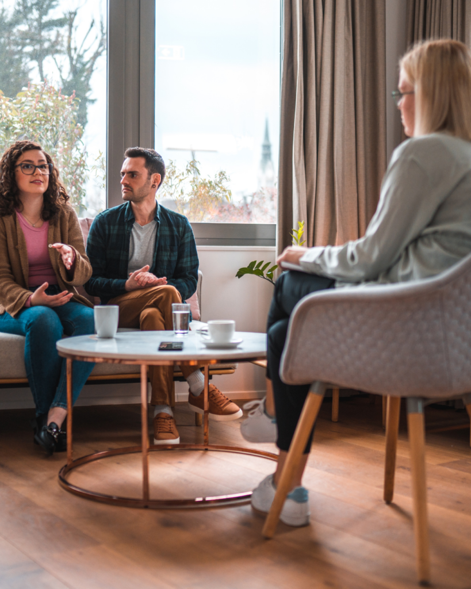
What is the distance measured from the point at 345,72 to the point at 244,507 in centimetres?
249

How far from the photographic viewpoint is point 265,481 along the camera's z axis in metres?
1.62

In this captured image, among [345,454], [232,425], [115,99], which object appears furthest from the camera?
[115,99]

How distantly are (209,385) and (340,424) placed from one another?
641mm

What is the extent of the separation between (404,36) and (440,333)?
9.52 feet

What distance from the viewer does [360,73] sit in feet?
10.8

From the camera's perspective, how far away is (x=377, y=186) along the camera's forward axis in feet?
11.0

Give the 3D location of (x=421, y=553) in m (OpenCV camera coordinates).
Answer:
(0.37, 0.51, 1.19)

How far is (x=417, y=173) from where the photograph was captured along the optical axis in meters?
1.23

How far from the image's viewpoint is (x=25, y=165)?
2.59 meters

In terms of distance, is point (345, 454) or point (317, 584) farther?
point (345, 454)

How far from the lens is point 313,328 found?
132cm

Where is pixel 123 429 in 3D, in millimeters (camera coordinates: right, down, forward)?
(-473, 568, 2553)

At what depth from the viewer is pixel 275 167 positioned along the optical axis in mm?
3426

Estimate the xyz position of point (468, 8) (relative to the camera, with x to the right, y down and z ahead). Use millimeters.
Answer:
(1209, -1482, 3143)

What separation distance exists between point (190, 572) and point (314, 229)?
2.25 metres

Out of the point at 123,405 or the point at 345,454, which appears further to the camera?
the point at 123,405

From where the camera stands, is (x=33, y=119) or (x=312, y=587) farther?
(x=33, y=119)

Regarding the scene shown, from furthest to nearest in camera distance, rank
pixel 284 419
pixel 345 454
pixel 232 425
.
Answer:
pixel 232 425 → pixel 345 454 → pixel 284 419

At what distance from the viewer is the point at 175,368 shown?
2480 mm

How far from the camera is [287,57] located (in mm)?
3205

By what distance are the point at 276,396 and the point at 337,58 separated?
7.62 ft

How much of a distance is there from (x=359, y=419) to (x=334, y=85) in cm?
175
